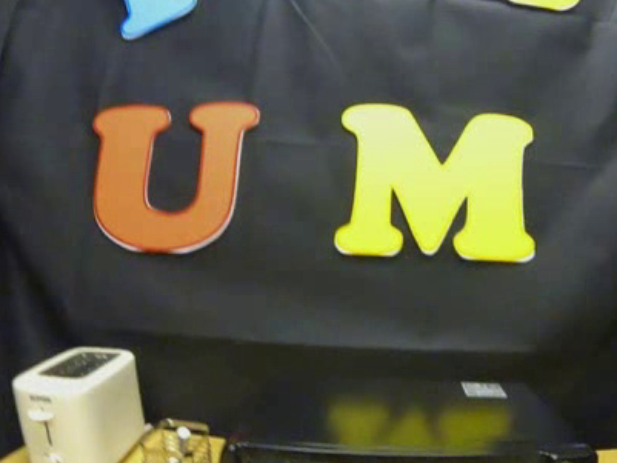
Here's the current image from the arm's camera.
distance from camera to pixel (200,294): 31.5 inches
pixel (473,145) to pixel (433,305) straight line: 12.8 inches
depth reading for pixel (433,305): 30.2 inches
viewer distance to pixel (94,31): 34.0 inches
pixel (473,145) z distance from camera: 32.1 inches
